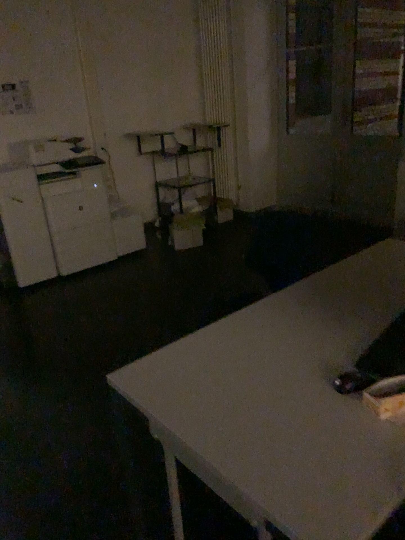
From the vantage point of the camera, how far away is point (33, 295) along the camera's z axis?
3824 millimetres

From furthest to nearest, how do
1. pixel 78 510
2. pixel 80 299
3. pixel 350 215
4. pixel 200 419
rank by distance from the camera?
pixel 350 215
pixel 80 299
pixel 78 510
pixel 200 419

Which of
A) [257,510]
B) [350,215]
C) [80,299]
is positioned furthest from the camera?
[350,215]

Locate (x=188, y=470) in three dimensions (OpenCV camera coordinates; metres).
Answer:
(-0.04, 0.61, 1.34)

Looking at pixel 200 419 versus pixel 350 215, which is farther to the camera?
pixel 350 215

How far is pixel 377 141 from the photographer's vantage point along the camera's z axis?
14.9ft

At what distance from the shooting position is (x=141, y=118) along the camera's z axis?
4988 millimetres

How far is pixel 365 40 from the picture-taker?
4.35m

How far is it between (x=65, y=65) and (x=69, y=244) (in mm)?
1803

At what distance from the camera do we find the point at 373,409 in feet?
3.62

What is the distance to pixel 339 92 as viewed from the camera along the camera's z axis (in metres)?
4.63

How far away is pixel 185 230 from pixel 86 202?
41.8 inches

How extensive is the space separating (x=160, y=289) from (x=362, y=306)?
223 centimetres

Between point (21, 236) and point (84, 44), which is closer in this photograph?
point (21, 236)

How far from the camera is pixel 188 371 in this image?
1.31 m

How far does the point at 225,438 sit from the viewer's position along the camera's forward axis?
3.46 feet

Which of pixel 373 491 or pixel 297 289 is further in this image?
pixel 297 289

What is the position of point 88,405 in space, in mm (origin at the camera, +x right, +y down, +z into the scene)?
(-587, 732, 2357)

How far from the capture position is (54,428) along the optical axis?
2.21 m

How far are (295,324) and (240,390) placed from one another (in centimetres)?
39

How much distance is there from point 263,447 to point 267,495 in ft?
0.42

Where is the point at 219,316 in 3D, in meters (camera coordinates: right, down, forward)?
(0.10, 0.28, 2.46)

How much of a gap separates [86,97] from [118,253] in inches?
64.9
